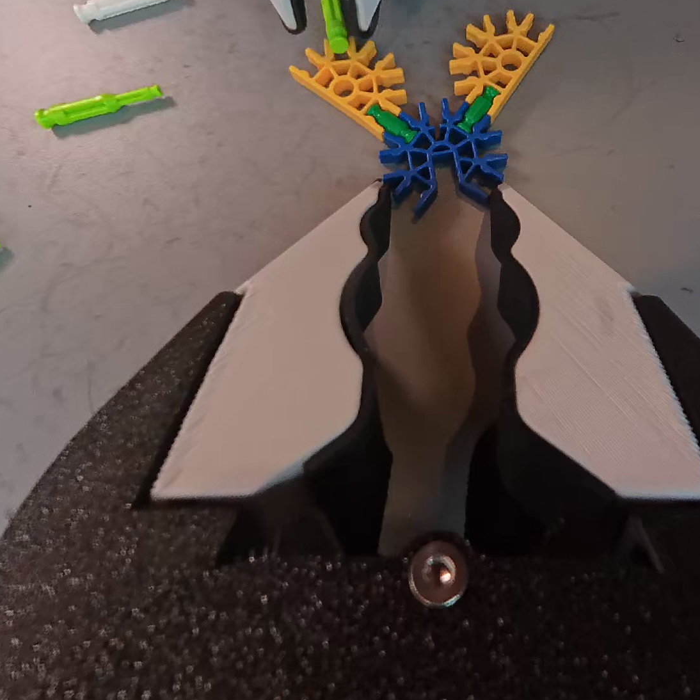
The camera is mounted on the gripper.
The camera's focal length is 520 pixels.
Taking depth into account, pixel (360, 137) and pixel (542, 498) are 12.1 centimetres apart.
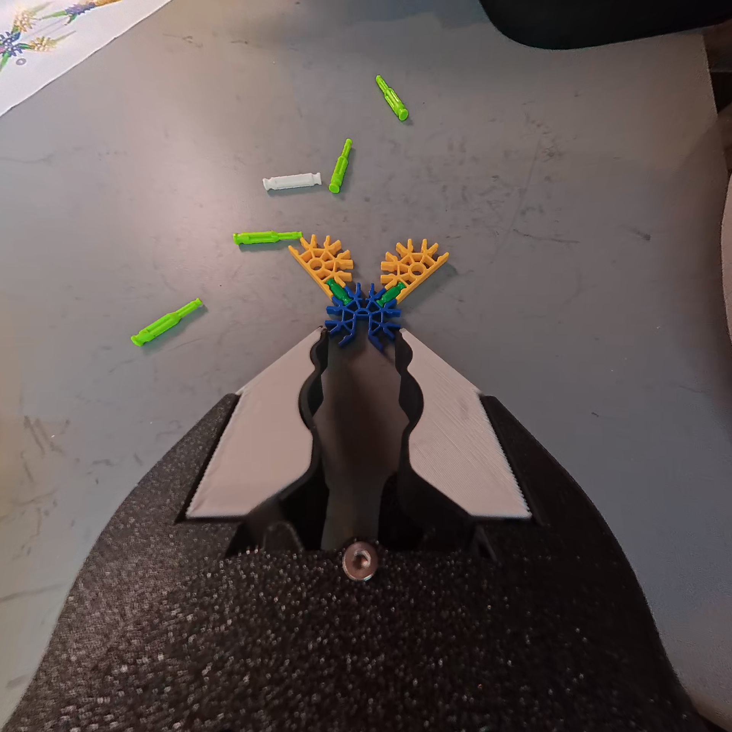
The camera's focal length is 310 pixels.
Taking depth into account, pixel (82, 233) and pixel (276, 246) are 11.3 centimetres apart.
